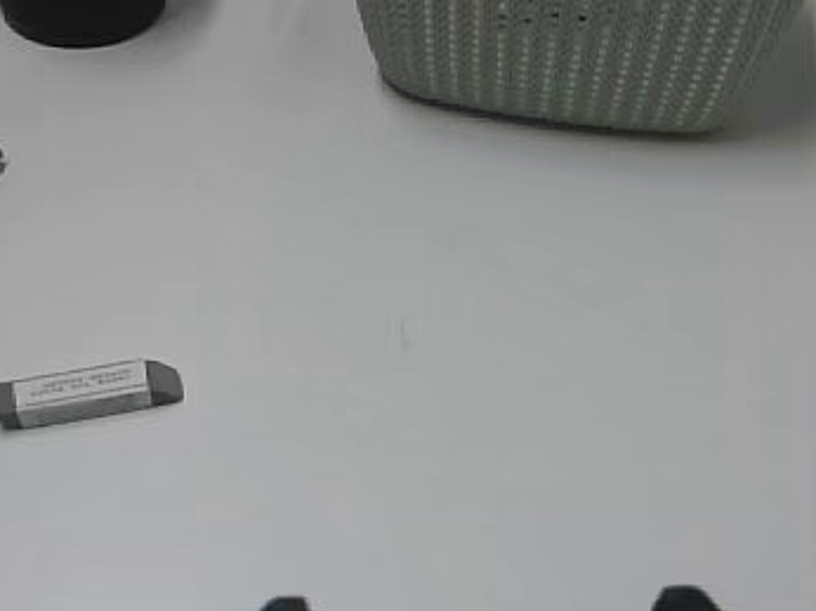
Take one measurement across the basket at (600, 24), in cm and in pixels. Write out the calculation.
True size ≈ 17.2 cm
Edges: (364, 25), (786, 25)
Size in the image = 786 - 364 = 422 px
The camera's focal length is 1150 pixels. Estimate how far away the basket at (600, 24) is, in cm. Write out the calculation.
Distance from the camera = focal length * true size / size in the image = 1150 * 17.2 / 422 = 46.9 cm
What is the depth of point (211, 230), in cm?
44.9
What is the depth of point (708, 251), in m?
0.464
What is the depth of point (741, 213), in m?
0.478
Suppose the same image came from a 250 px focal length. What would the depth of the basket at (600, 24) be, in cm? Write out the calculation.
Distance from the camera = focal length * true size / size in the image = 250 * 17.2 / 422 = 10.2 cm
